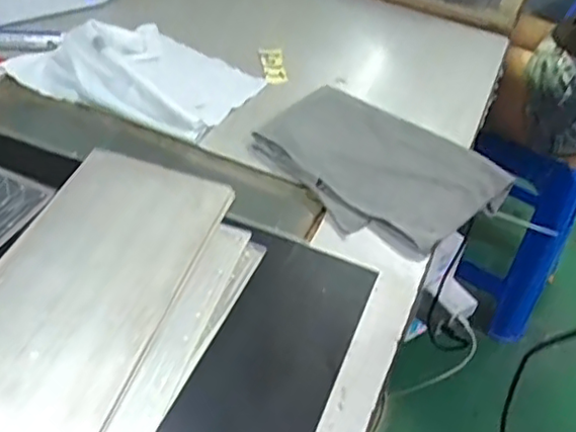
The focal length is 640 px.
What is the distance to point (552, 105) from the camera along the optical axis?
1.158 m

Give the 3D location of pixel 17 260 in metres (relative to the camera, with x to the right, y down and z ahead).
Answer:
(-0.174, 0.029, 0.406)

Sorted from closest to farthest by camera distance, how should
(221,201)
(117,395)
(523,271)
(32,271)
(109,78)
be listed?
(117,395)
(32,271)
(221,201)
(109,78)
(523,271)

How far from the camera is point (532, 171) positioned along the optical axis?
1.323 metres

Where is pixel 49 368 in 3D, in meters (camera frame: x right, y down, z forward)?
(-0.132, 0.084, 0.349)

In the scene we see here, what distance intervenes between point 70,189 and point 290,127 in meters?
0.178

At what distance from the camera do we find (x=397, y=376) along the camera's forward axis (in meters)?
1.058

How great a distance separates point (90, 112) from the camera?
0.533 meters

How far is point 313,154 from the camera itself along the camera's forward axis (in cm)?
51.3

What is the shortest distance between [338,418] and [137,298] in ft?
0.458

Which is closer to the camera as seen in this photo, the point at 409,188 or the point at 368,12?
the point at 409,188

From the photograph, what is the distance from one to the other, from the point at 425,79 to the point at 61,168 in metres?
0.542

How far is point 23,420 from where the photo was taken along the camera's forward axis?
0.328 metres

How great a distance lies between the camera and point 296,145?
50.9cm

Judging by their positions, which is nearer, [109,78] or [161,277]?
[161,277]

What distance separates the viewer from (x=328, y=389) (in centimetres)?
37.4

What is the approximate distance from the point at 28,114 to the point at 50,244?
16.8cm

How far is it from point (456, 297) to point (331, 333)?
556 millimetres

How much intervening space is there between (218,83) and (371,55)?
356 mm

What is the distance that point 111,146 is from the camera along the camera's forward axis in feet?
1.721

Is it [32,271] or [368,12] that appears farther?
[368,12]

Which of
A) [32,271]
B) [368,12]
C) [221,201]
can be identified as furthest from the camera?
[368,12]

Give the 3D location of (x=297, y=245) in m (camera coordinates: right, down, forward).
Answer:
(0.006, 0.020, 0.443)
